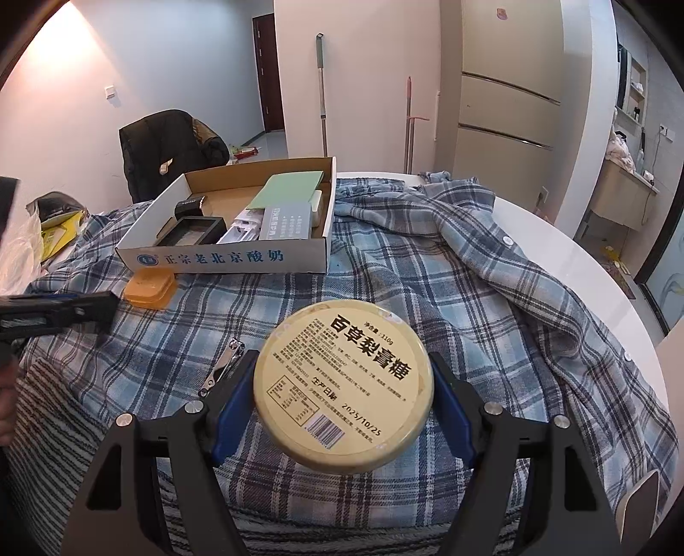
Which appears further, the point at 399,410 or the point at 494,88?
the point at 494,88

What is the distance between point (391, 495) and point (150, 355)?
204 mm

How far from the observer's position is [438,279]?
0.726ft

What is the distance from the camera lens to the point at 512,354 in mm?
162

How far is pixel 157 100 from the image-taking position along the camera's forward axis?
1418mm

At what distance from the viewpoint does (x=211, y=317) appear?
20.0cm

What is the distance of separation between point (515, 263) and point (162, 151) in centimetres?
158.5

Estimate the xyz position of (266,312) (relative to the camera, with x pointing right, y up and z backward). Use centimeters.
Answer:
(-5.9, -2.1, -20.2)

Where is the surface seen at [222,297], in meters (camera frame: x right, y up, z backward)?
(-0.103, -0.010, -0.212)

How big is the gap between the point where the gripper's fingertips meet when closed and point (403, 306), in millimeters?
76

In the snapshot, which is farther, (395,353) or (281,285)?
(281,285)

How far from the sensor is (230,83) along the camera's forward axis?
95.05 inches

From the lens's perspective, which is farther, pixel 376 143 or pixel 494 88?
pixel 376 143

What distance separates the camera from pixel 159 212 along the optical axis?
0.922ft

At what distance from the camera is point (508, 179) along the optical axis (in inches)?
39.75

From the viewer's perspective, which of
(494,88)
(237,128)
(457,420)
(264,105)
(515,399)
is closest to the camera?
(457,420)

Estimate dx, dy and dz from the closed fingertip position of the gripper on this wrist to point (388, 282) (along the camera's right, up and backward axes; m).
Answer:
(0.036, 0.039, -0.073)

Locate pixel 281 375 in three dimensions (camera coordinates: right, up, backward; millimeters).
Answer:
(-22, -34, -94)

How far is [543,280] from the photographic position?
168mm

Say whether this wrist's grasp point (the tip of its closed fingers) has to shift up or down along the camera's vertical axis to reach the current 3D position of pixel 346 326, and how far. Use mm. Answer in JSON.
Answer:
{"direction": "up", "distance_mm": 20}

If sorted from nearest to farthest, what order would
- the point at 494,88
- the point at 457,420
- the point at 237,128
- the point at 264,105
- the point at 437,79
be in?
1. the point at 457,420
2. the point at 494,88
3. the point at 437,79
4. the point at 237,128
5. the point at 264,105

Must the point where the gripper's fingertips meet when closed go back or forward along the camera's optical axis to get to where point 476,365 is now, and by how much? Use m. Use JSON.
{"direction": "forward", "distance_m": 0.021}

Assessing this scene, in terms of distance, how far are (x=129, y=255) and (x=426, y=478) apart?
1.054 ft

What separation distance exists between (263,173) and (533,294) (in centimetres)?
35.1

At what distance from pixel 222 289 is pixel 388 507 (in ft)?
0.69

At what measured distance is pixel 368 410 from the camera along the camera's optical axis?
0.270 ft

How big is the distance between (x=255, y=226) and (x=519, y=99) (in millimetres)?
1222
